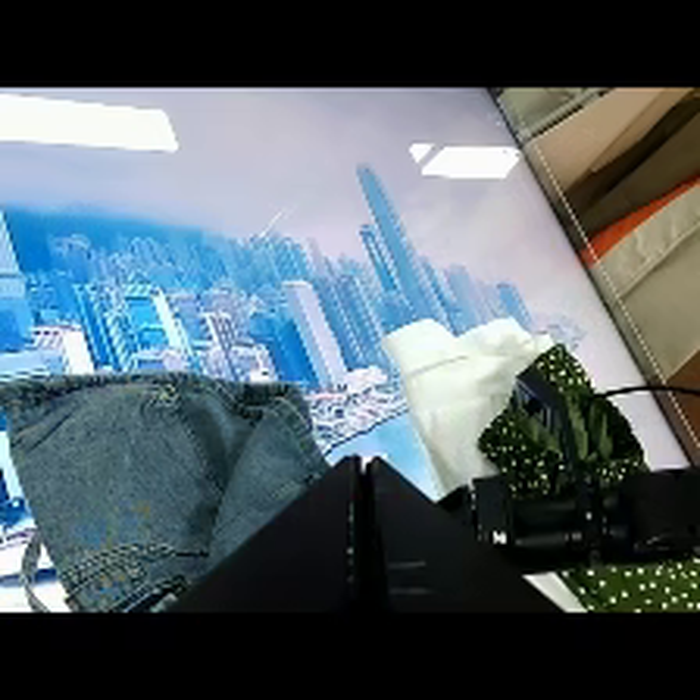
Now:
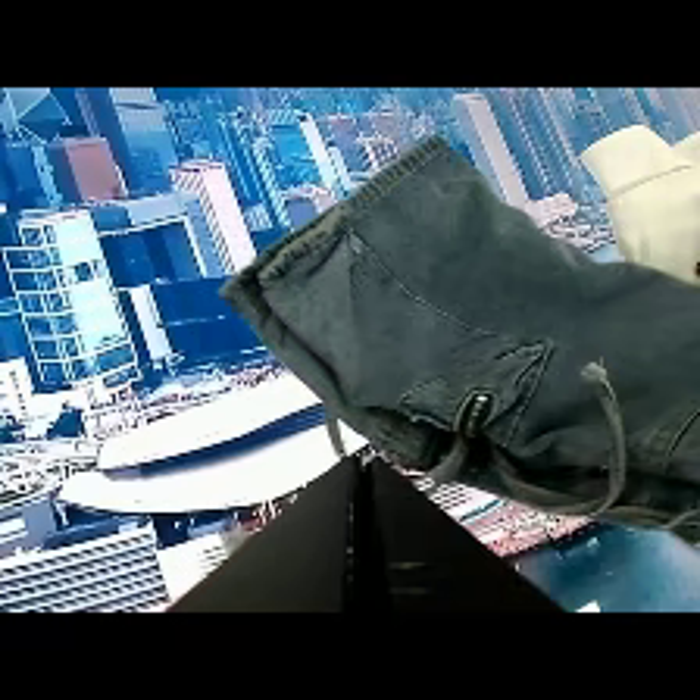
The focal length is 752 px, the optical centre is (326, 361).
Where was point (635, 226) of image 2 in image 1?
[436, 399]
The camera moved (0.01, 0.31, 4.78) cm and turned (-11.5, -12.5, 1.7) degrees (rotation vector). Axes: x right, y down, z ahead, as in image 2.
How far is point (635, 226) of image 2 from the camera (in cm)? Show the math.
In image 1: (436, 399)
Lens distortion: small
Without the rotation = (436, 399) rotated by (11.5, 12.5, -1.7) degrees = (614, 238)
Parallax in x = 614 − 635 = -21 px
Pixels from centre = 614 − 326 = 288 px
Depth = (focal length × move right − pixels from centre × move ahead) / parallax = (752 × 0.01 − 288 × 4.78) / (-21) = (7.52 − 1376.64) / (-21) = -1369.12 / (-21) = 65.2 cm
